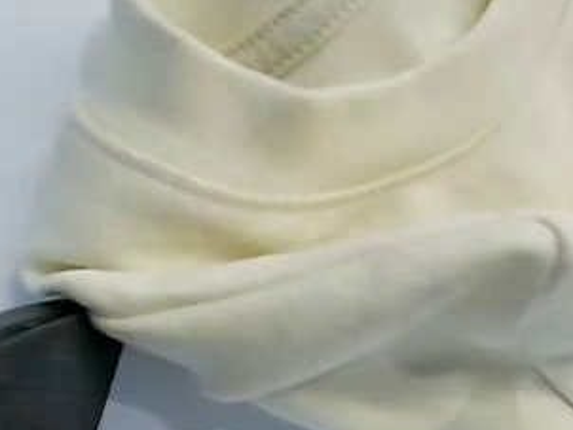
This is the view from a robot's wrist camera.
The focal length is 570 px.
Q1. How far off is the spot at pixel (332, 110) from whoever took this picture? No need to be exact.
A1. ~0.10 m

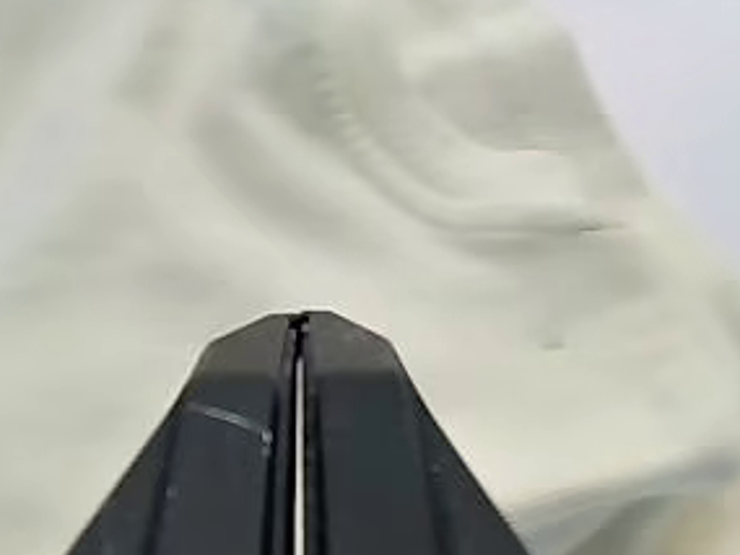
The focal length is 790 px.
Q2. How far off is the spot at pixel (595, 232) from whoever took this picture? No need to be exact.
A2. ~0.17 m

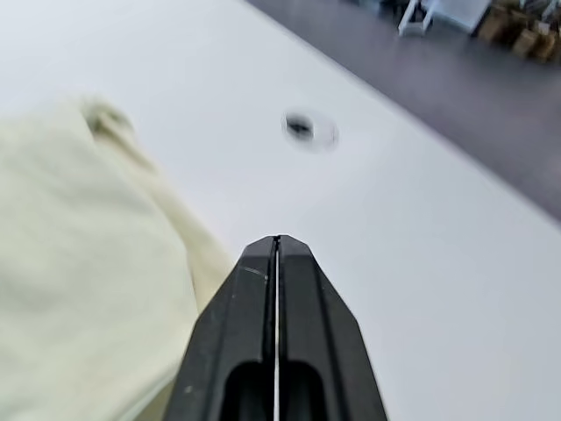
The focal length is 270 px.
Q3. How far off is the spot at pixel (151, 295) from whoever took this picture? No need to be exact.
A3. ~0.13 m

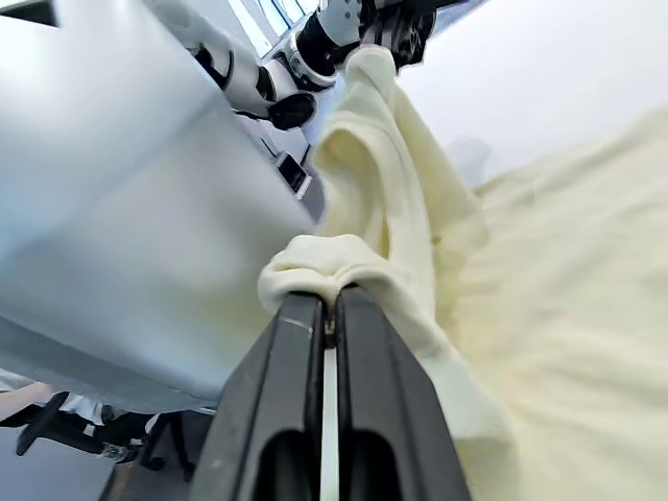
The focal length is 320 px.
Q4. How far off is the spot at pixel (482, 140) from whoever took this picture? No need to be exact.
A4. ~0.35 m

